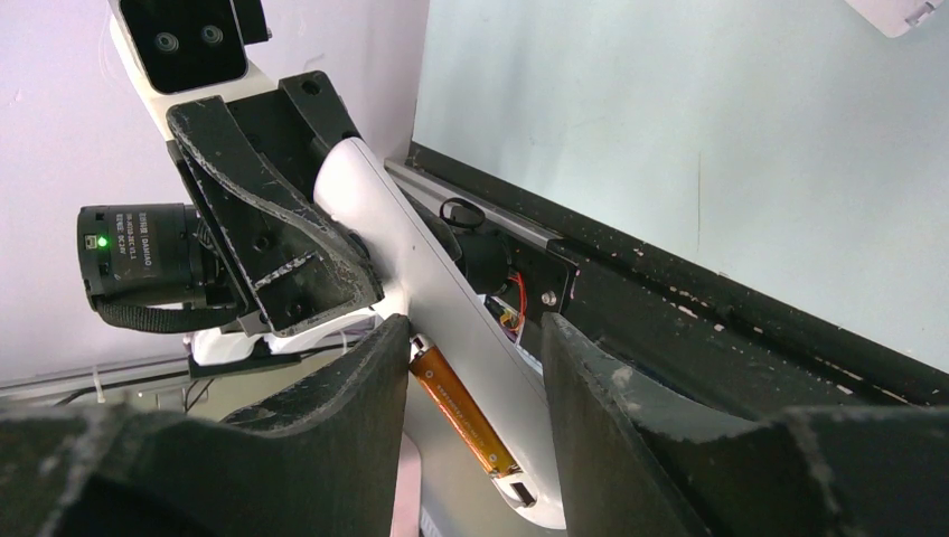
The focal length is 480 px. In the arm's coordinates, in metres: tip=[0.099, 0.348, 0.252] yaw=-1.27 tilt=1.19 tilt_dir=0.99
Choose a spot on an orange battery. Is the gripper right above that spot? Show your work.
Orange battery: pixel (433, 371)
Going straight down, the gripper lands at: (476, 325)
Error right in the picture ~ -0.002 m
Error up in the picture ~ -0.014 m
Picture right, in the arm's axes = (cos(yaw), sin(yaw)) = (cos(-1.27), sin(-1.27)) = (0.296, -0.955)
Picture up, in the arm's axes = (-sin(yaw), cos(yaw)) = (0.955, 0.296)
Move = error right * picture right + error up * picture up = -0.002 * (0.296, -0.955) + (-0.014) * (0.955, 0.296) = (-0.014, -0.002) m
New position = tip + move = (0.099, 0.348) + (-0.014, -0.002) = (0.085, 0.346) m
Distance to move = sqrt((-0.014)**2 + (-0.002)**2) = 0.014 m
Lined up (within 0.02 m)? 0.014 < 0.02, so yes
